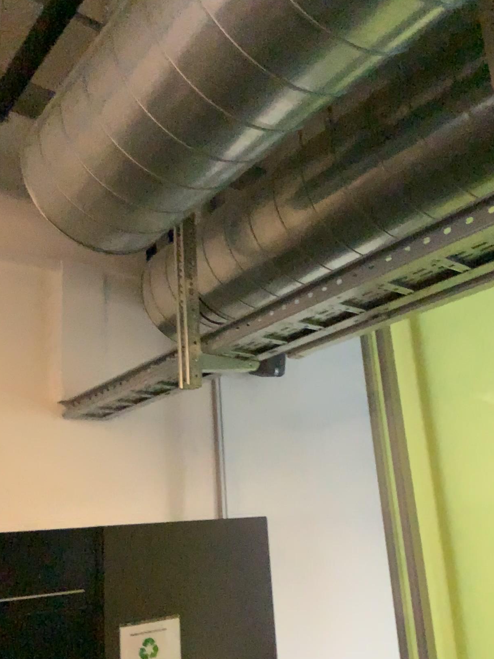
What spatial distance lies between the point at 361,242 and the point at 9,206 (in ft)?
5.71

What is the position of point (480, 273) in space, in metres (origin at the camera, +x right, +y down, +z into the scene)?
(0.51, -0.12, 1.42)

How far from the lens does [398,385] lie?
2.21 metres

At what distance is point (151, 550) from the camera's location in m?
2.10

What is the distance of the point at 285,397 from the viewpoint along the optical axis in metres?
3.49

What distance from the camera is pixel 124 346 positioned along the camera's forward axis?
9.45 ft

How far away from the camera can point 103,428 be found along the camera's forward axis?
2.77 meters

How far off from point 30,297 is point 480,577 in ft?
6.57

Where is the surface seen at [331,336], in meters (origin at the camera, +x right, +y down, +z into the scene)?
(0.23, 0.02, 1.80)

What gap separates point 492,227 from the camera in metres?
1.23

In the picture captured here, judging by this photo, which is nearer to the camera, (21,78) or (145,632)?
(21,78)

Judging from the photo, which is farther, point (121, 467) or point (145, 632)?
point (121, 467)

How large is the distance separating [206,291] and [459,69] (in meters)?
0.96

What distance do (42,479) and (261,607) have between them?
98cm

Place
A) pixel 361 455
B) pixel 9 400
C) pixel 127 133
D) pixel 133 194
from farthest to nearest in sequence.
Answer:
pixel 361 455, pixel 9 400, pixel 133 194, pixel 127 133

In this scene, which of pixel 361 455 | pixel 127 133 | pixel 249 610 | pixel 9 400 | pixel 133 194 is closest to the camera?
pixel 127 133

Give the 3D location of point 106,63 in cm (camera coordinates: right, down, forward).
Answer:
(-27, -51, 126)

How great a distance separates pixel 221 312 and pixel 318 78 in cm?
117

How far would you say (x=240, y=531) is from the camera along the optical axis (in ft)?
7.69

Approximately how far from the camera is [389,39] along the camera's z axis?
99 centimetres

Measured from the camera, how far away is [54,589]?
1.89 metres

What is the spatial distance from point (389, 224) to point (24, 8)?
4.62ft

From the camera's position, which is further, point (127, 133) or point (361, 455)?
point (361, 455)
